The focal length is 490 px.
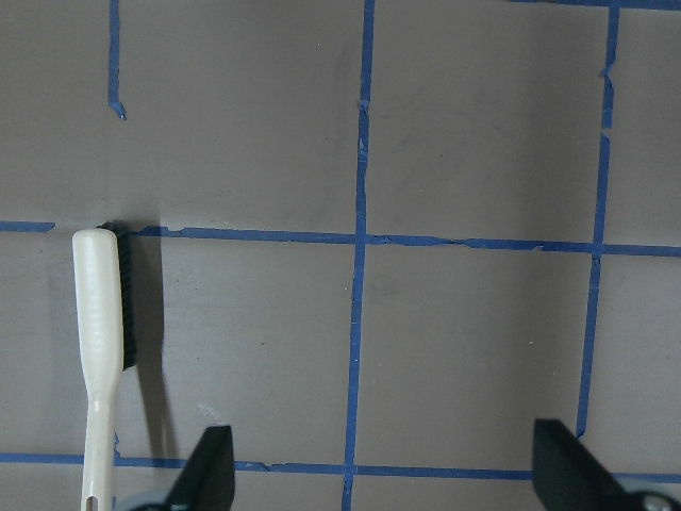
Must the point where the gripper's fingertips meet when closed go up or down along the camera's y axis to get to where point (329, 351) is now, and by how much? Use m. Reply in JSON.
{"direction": "down", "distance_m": 0.040}

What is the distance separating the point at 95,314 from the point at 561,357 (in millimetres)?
452

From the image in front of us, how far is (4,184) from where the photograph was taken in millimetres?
482

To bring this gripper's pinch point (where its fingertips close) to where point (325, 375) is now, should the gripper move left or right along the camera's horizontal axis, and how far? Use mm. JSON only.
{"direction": "left", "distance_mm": 30}

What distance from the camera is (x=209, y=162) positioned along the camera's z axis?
1.584 ft

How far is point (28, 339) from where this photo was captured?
1.623ft

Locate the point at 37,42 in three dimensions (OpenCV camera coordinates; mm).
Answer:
(-292, -204, 470)

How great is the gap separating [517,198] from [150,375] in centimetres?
40.7

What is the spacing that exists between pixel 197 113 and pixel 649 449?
0.57 metres

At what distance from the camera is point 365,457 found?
1.671ft

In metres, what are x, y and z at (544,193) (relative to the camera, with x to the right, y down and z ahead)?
(0.199, -0.062, 0.490)

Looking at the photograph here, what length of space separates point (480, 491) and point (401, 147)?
36.3 centimetres

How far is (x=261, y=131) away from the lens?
48.1 centimetres

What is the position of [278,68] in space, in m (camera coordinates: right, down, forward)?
(-0.062, -0.180, 0.476)

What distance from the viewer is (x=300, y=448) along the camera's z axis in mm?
508

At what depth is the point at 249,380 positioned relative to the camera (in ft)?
1.64

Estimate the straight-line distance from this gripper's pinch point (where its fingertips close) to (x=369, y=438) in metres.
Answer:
0.37

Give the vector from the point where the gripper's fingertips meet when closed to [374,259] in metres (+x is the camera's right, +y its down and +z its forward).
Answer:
(0.019, -0.054, 0.333)

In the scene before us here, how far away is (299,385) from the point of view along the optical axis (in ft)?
1.65

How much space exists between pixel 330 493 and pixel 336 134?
0.36 metres

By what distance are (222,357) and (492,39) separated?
1.340ft

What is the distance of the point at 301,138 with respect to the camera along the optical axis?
48.2cm
